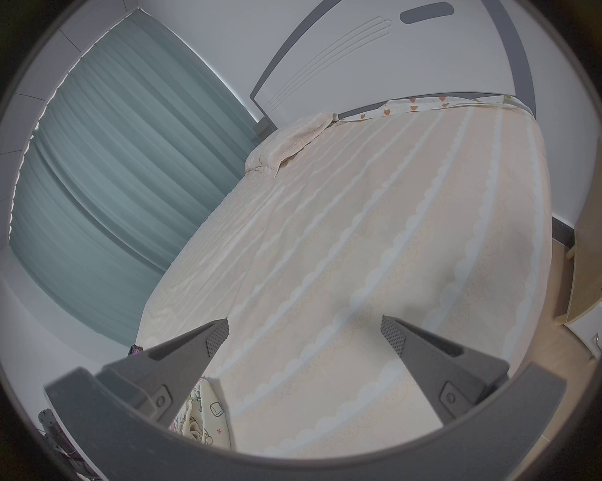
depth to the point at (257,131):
1.33 metres
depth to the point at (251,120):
1.32 metres
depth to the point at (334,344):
0.16 metres
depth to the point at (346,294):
0.18 metres
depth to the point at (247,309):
0.27 metres
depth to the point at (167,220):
1.25 metres
